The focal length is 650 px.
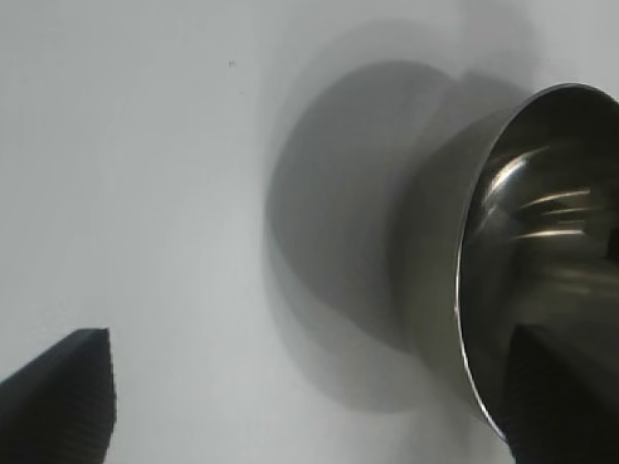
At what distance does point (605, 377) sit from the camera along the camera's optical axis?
0.100 m

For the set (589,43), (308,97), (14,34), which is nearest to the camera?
(14,34)

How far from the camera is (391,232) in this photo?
40.0 centimetres

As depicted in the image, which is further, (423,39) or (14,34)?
(423,39)

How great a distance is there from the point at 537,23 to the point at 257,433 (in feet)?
1.136

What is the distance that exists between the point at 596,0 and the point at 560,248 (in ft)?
0.717

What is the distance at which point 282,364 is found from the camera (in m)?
0.358

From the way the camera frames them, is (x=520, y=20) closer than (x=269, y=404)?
No

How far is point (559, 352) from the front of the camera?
0.353 ft

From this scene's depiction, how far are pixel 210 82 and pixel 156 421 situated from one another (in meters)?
0.170

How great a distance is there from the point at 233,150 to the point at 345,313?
0.115 metres

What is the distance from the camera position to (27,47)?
28.5 centimetres

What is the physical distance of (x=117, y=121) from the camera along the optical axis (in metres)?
0.308

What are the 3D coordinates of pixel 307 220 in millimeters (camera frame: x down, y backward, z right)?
(-6, -368, -1)

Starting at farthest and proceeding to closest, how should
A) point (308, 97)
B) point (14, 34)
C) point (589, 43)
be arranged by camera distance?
point (589, 43)
point (308, 97)
point (14, 34)

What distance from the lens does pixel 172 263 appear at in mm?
322

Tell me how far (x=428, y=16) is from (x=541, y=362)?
348 mm

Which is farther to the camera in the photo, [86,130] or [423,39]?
[423,39]

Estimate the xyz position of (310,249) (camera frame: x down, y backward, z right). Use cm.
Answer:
(1.0, -36.8, 0.0)

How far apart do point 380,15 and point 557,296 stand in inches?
8.43

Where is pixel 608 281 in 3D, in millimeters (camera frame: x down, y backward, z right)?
(31, -419, 190)

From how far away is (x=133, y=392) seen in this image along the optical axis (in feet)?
1.028

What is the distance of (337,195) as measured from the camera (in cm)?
37.9
